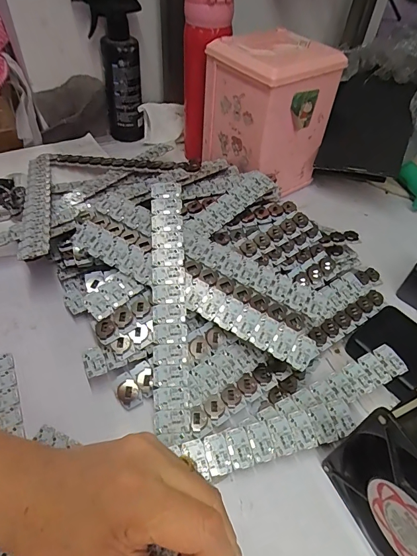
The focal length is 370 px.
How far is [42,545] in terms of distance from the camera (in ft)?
0.581

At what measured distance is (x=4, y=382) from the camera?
0.331 metres

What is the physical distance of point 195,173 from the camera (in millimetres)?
465

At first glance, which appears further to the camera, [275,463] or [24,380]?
[24,380]

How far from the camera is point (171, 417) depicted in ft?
1.010

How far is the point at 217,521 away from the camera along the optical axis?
0.176 metres

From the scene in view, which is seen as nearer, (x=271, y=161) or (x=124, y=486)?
(x=124, y=486)

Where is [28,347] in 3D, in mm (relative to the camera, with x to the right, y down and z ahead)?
(-174, 67, 359)

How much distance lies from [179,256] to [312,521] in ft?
0.792

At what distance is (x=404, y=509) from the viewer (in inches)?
9.02

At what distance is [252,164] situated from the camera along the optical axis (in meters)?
0.479

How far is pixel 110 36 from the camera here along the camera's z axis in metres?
0.543

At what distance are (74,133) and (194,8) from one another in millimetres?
268

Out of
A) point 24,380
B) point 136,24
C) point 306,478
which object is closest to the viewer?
point 306,478

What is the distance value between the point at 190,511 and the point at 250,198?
1.063 ft

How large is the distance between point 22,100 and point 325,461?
2.284 ft

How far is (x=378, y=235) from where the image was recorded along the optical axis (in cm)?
52.3

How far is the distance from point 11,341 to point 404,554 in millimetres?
360

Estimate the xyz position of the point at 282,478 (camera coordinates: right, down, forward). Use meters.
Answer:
(0.059, 0.160, 0.298)

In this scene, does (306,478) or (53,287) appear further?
(53,287)

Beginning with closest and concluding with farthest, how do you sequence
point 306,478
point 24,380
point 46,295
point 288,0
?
1. point 306,478
2. point 24,380
3. point 46,295
4. point 288,0

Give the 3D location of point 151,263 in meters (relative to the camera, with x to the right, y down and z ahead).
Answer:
(-0.054, -0.014, 0.355)

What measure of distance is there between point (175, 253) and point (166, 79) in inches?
15.24
